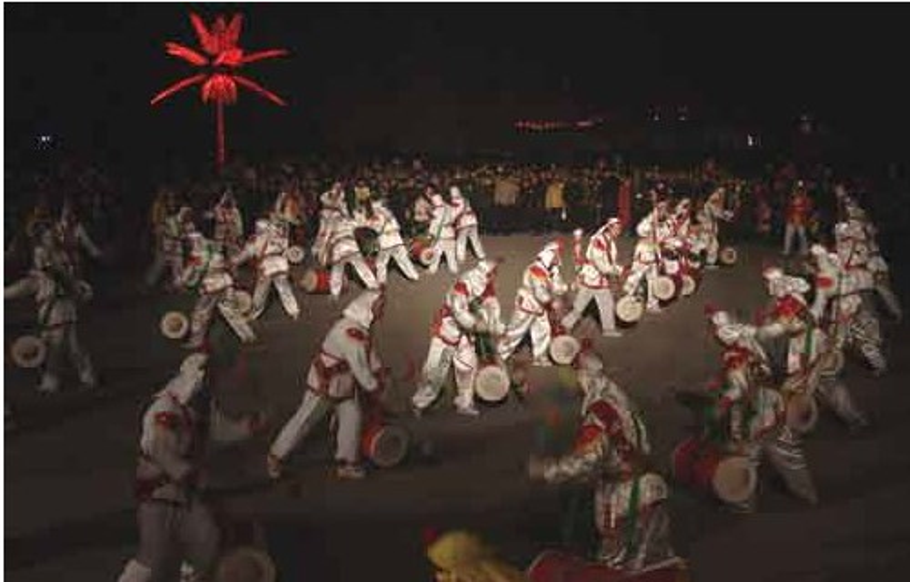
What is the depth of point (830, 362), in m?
10.109
